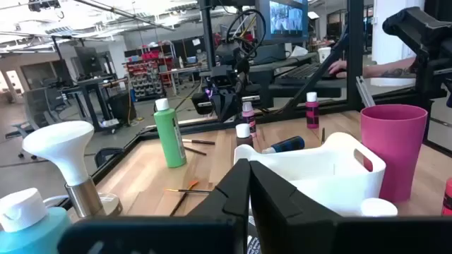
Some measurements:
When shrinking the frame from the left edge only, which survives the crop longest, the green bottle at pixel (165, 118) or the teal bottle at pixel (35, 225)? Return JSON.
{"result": "the green bottle"}
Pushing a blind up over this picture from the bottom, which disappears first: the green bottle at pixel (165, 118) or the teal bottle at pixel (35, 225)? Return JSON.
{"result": "the teal bottle"}
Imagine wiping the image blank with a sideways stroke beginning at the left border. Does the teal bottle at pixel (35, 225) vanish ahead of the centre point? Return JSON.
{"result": "yes"}
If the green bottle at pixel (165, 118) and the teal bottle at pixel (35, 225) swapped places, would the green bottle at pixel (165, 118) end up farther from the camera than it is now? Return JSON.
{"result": "no"}
